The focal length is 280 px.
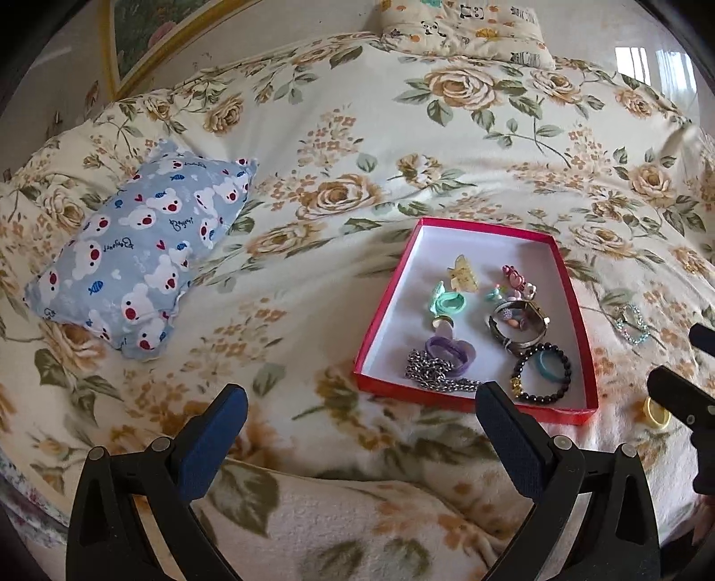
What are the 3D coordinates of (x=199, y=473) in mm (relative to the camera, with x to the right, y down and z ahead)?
(-50, 51, 62)

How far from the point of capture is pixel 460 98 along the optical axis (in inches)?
17.82

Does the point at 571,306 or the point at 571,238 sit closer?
the point at 571,306

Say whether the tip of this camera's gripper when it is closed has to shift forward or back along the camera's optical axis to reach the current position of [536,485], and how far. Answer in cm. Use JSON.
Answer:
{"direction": "back", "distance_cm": 7.6}

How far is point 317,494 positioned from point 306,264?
34.3 cm

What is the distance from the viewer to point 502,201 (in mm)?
473

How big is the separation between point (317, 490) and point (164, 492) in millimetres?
143

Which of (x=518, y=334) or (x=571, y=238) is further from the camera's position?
(x=571, y=238)

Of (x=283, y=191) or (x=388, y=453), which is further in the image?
(x=283, y=191)

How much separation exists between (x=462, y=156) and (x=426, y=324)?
0.444 metres

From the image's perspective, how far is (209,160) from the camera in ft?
1.834

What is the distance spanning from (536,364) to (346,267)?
0.281 metres

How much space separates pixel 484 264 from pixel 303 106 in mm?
538

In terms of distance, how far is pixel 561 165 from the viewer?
1.490 ft

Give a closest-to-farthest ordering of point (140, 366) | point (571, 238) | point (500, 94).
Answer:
1. point (140, 366)
2. point (571, 238)
3. point (500, 94)

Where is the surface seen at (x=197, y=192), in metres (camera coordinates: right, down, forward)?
(-0.354, -0.244, 0.478)

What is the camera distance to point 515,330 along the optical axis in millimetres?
255

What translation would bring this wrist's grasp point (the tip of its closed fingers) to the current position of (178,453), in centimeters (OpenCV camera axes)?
(-5.3, 0.8, -7.2)

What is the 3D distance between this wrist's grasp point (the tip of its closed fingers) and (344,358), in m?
0.141

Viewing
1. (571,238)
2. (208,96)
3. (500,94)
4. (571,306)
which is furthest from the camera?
(208,96)

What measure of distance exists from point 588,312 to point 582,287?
0.055m

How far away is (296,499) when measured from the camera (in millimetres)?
149

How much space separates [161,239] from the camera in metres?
0.386

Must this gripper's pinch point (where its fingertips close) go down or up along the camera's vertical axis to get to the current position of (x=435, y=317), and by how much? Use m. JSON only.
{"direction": "up", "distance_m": 0.023}

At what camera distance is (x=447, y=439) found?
19.8 centimetres

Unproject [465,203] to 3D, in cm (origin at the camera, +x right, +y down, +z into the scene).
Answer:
(20.6, -20.6, 49.6)

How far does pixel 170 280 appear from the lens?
1.324 ft
